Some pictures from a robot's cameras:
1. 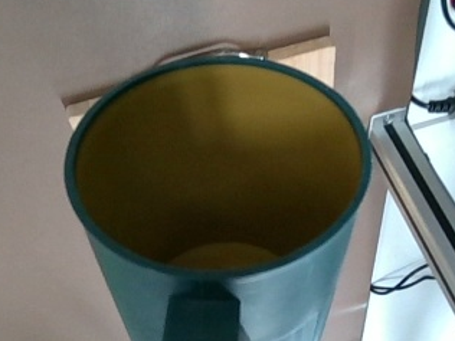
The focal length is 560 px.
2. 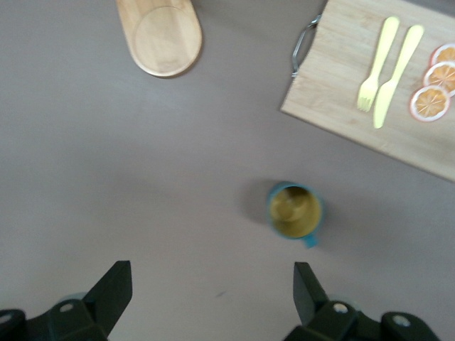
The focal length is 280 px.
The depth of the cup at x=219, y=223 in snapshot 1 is 22.6 cm.
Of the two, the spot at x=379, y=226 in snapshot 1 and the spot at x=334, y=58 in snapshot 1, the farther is the spot at x=379, y=226 in snapshot 1.
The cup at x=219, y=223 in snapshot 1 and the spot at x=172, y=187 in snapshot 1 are 3.3 cm apart.
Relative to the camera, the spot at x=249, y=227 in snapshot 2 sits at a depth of 51.1 cm.
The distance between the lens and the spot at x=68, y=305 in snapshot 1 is 73.6 cm.
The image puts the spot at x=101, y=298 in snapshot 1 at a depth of 74.6 cm.
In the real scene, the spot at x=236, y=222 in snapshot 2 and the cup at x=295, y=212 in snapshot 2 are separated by 11.0 cm, point to point.
